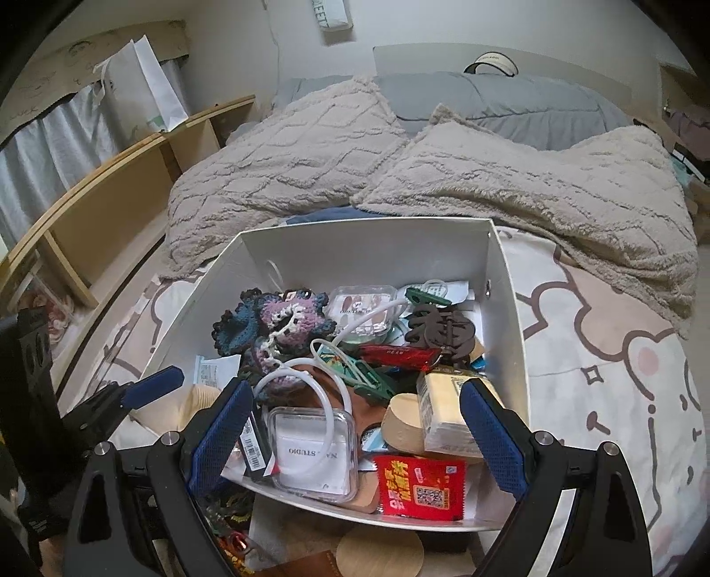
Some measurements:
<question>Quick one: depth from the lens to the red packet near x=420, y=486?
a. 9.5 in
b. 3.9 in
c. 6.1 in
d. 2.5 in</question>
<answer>c</answer>
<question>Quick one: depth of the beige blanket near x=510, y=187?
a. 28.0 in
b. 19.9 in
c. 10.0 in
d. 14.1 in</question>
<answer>d</answer>
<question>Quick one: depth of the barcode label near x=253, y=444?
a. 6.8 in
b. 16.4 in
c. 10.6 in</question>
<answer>a</answer>
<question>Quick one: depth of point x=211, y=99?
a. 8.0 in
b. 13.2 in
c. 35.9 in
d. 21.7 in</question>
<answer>c</answer>
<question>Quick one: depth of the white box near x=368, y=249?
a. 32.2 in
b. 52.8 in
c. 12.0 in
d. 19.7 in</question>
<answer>c</answer>
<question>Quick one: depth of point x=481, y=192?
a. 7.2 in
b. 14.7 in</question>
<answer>b</answer>
